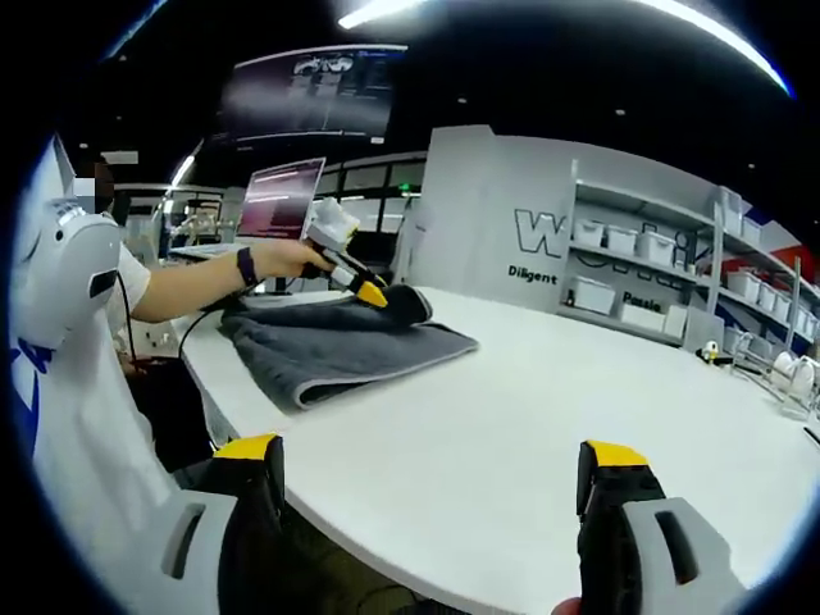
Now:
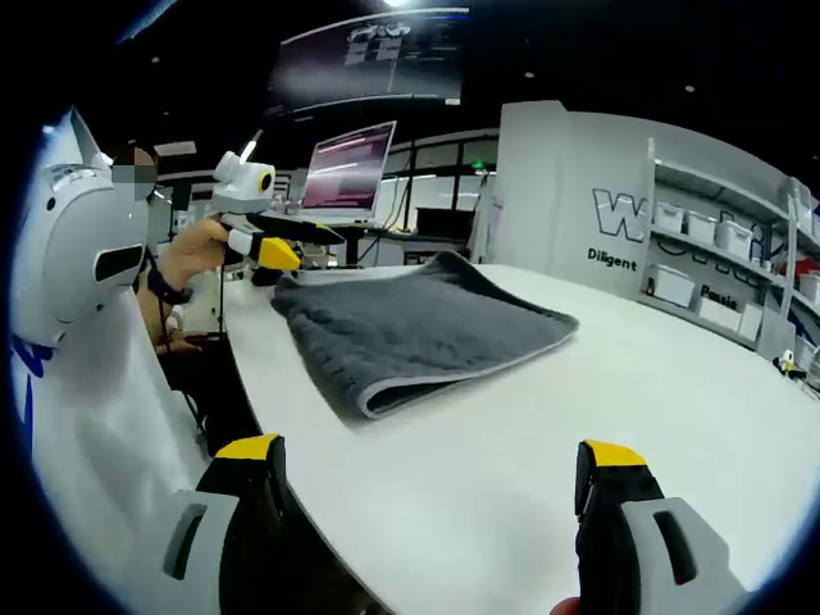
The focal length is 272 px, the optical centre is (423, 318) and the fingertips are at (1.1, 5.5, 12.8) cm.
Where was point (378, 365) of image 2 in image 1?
[308, 372]
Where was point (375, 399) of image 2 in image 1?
[305, 394]
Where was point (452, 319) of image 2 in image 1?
[368, 337]
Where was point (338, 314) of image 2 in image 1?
[275, 335]
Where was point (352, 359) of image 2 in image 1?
[288, 368]
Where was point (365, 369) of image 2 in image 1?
[298, 374]
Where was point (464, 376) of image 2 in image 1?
[373, 377]
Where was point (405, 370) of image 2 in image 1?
[328, 374]
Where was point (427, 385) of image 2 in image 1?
[346, 385]
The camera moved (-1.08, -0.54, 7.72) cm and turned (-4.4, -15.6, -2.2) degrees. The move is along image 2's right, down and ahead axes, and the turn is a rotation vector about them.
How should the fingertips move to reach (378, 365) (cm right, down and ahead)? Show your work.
Match in image 1: (308, 372)
Lens distortion: too large to triangulate
Depth by eye ≈ 19.4 cm
Right of the camera = (x − centre x) × depth ÷ focal length = (378 − 423) × 19.4 ÷ 272 = -3.2 cm
Down from the camera = (y − centre y) × depth ÷ focal length = (365 − 318) × 19.4 ÷ 272 = 3.4 cm
Offset = (right, down, depth) − fingertips = (-3.2, 3.4, 19.4) − (1.1, 5.5, 12.8) = (-4.3, -2.1, 6.6) cm
Between the fingers? no
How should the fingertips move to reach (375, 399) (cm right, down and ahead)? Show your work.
Match in image 1: (305, 394)
Lens distortion: too large to triangulate
Depth by eye ≈ 18.6 cm
Right of the camera ≈ -3.5 cm
Down from the camera ≈ 5.8 cm
Offset = (right, down, depth) − fingertips = (-3.5, 5.8, 18.6) − (1.1, 5.5, 12.8) = (-4.6, 0.3, 5.8) cm
Between the fingers? no
